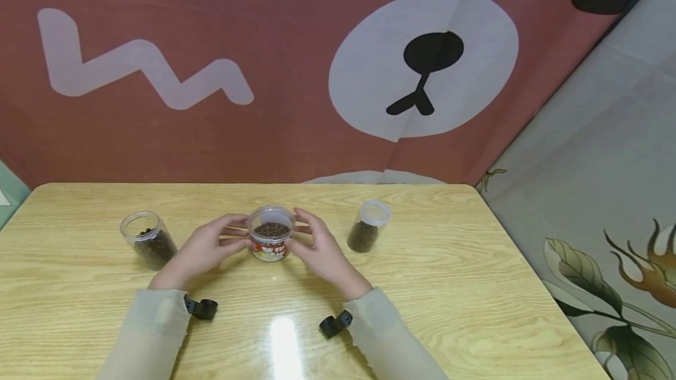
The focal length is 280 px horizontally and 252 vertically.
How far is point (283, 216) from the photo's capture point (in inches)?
21.44

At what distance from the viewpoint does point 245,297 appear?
18.05 inches

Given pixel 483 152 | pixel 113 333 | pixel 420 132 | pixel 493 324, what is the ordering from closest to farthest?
pixel 113 333
pixel 493 324
pixel 420 132
pixel 483 152

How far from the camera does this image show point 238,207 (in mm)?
587

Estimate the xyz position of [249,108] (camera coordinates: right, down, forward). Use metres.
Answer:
(-0.153, -0.157, 0.488)

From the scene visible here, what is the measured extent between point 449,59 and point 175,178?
0.585 m

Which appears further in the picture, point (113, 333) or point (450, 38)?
point (450, 38)

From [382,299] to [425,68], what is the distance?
0.413m

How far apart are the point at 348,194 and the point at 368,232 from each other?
0.490ft

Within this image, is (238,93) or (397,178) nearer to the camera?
(238,93)

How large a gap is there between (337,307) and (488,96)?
51.6 centimetres

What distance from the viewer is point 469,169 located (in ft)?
2.422

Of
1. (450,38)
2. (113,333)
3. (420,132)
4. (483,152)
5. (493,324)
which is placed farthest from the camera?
(483,152)

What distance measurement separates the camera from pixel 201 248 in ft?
1.339

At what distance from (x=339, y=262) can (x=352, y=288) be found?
44mm

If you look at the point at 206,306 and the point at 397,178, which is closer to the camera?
the point at 206,306

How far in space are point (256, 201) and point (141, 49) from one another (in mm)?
349

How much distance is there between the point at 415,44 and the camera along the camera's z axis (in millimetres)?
451

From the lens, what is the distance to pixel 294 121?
0.527m

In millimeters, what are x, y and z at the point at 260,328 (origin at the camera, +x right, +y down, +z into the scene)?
(-120, 239, 430)

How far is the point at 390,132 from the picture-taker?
0.584m

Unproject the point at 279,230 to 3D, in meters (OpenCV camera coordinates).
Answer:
(-0.110, 0.084, 0.528)

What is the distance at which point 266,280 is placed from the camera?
487 millimetres
